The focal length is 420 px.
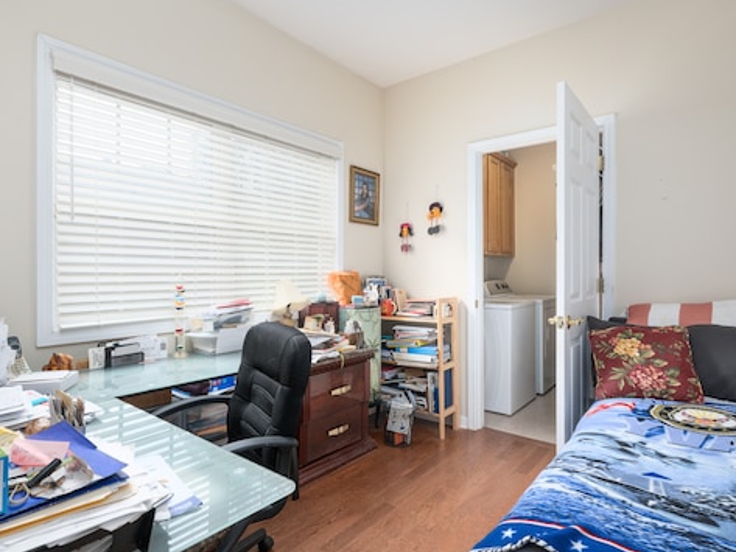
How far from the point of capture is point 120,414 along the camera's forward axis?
1297mm

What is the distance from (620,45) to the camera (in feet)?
8.51

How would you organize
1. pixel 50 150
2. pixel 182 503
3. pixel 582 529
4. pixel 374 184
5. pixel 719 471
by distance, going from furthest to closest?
1. pixel 374 184
2. pixel 50 150
3. pixel 719 471
4. pixel 582 529
5. pixel 182 503

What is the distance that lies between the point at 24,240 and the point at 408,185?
2587 mm

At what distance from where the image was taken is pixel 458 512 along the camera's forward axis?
208 cm

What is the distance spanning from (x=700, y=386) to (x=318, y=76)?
9.59 feet

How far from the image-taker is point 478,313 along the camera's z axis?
125 inches

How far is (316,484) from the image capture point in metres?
2.31

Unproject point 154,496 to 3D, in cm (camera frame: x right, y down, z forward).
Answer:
(-34, 35, 67)

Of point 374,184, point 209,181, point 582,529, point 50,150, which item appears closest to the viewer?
point 582,529

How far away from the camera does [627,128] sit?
2567 mm

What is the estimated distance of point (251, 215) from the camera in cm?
268

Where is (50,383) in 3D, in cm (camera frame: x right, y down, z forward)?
(-111, 38, 146)

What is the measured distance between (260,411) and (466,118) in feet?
8.63

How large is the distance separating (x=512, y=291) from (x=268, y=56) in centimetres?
347

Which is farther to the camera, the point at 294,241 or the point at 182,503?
the point at 294,241

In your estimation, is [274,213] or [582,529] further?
[274,213]

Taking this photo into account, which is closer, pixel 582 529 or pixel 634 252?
pixel 582 529

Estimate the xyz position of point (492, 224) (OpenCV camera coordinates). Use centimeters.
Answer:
(122, -51, 415)

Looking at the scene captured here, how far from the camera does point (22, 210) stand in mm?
1745

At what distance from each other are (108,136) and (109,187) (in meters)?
0.25

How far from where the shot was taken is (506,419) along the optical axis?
341 cm

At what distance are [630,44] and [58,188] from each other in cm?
321
